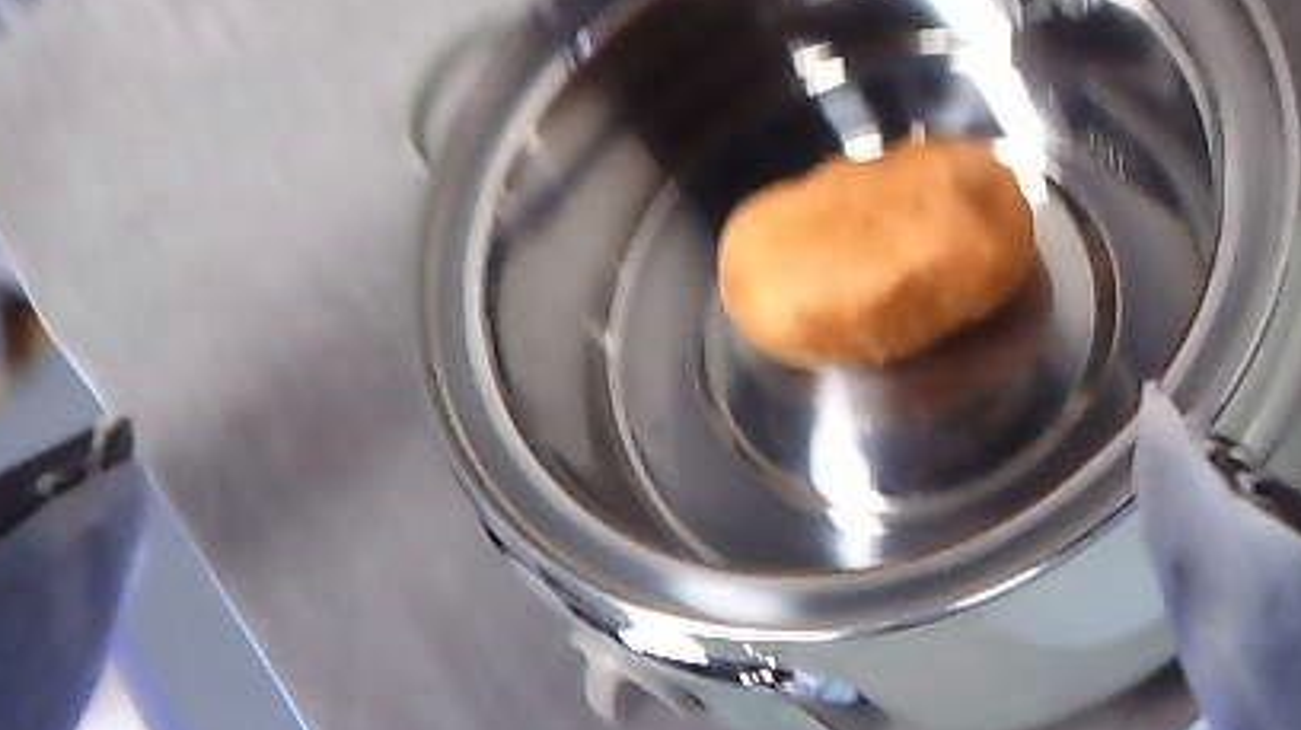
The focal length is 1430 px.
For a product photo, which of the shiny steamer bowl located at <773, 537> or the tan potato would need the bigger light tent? The shiny steamer bowl
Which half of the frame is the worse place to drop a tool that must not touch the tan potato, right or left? Right
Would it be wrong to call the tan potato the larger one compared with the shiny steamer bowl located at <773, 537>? Yes
